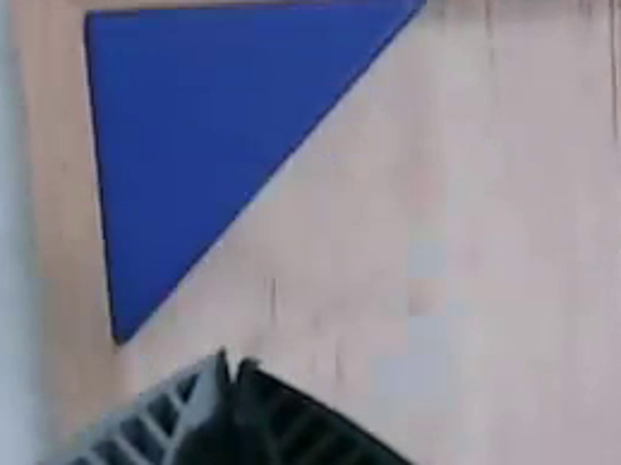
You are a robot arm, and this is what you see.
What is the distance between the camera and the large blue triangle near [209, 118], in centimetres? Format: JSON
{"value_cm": 15.5}

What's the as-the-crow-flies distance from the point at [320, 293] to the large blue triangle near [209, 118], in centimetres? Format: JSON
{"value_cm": 3.0}

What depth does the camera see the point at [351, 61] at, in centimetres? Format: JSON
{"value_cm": 15.4}

